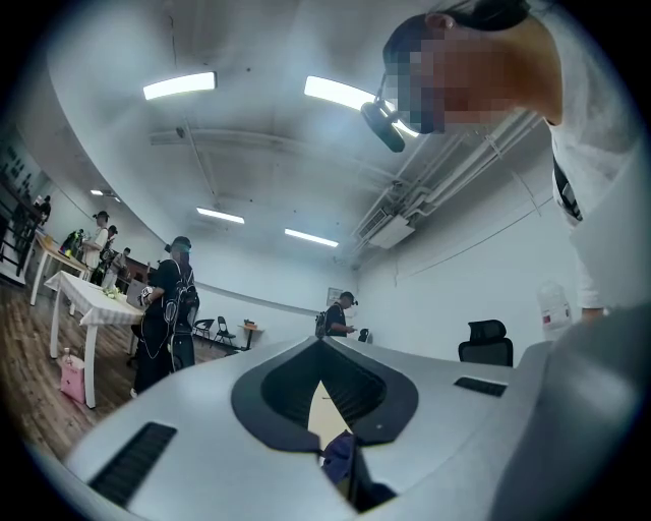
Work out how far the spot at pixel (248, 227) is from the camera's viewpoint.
164.9 inches.
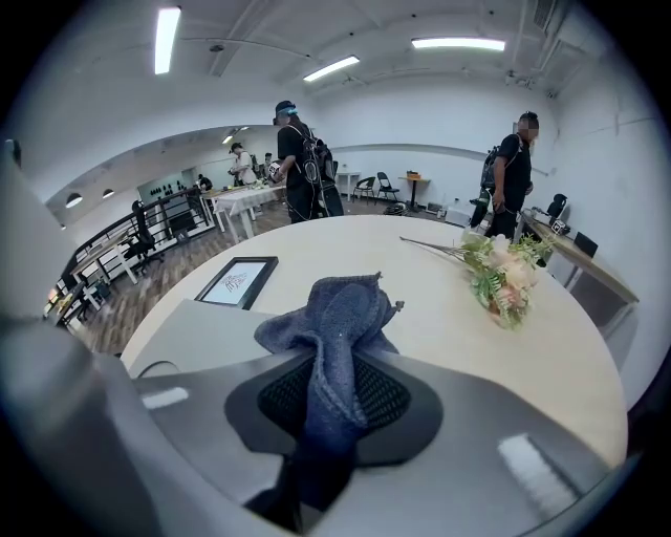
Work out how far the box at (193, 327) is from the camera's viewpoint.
5.4 inches.
